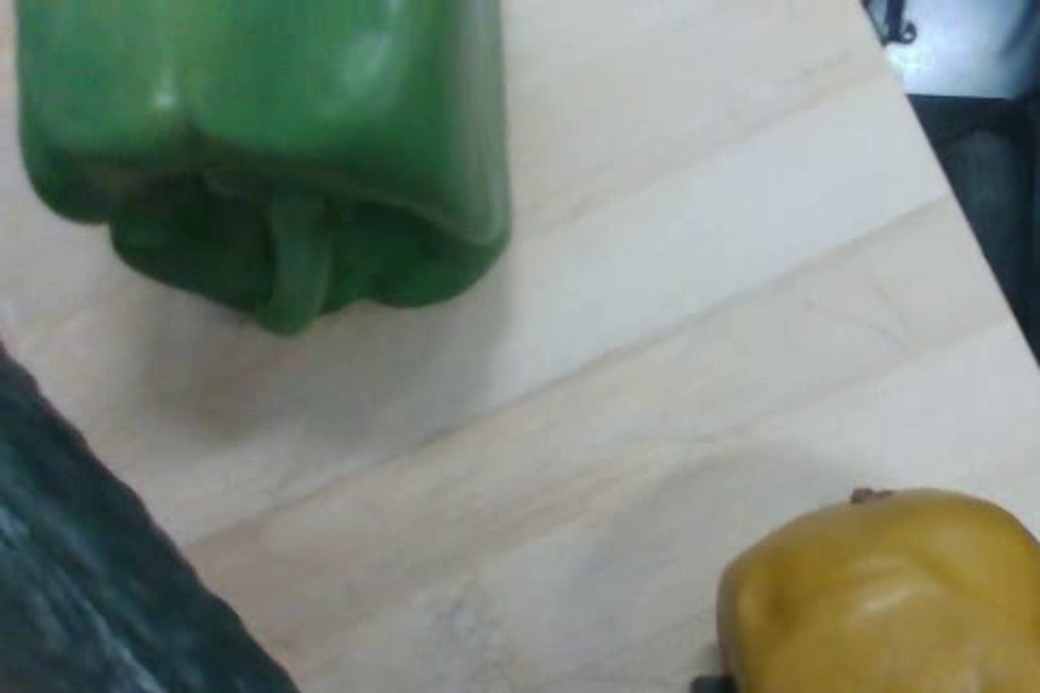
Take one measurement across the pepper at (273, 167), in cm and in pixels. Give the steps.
Real size: about 6.6 cm
Endpoints: (26, 167), (506, 167)
Size in pixels = 506 - 26 = 480 px
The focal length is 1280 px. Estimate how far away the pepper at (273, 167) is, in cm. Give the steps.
Distance = focal length * real size / size in pixels = 1280 * 6.6 / 480 = 17.6 cm
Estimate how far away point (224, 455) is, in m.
0.225
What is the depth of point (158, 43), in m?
0.165
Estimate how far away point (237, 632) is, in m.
0.200
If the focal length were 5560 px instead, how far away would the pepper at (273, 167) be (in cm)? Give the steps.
Distance = focal length * real size / size in pixels = 5560 * 6.6 / 480 = 76.5 cm
